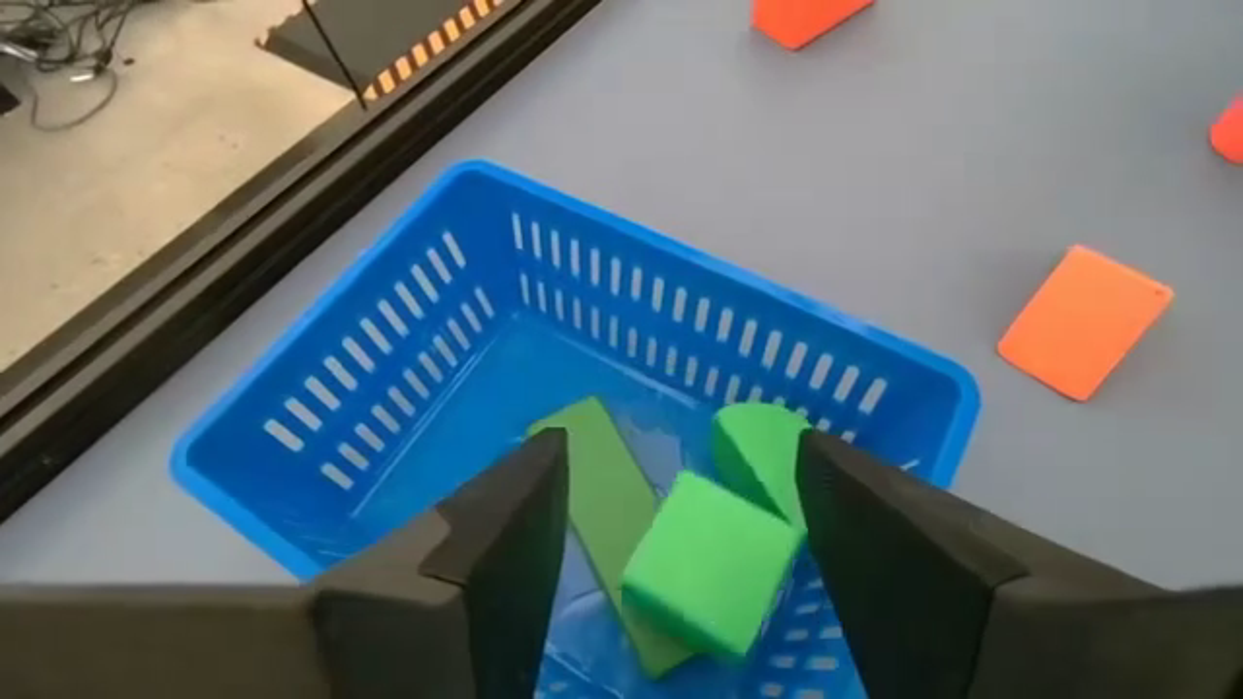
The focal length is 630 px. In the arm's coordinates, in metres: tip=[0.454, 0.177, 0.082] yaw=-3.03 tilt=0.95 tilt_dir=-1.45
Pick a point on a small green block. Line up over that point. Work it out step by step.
Small green block: pixel (713, 554)
Going straight down, the gripper lands at: (676, 540)
Gap right in the picture ≈ 0.008 m
Gap up in the picture ≈ -0.003 m
Picture right, in the arm's axes = (cos(yaw), sin(yaw)) = (cos(-3.03), sin(-3.03)) = (-0.994, -0.111)
Picture up, in the arm's axes = (-sin(yaw), cos(yaw)) = (0.111, -0.994)
Move = gap right * picture right + gap up * picture up = 0.008 * (-0.994, -0.111) + (-0.003) * (0.111, -0.994) = (-0.008, 0.002) m
New position = tip + move = (0.454, 0.177) + (-0.008, 0.002) = (0.446, 0.179) m
Length of the move = sqrt((-0.008)^2 + 0.002^2) = 0.008 m
Lined up already (within 0.02 m)? 0.008 < 0.02, so yes
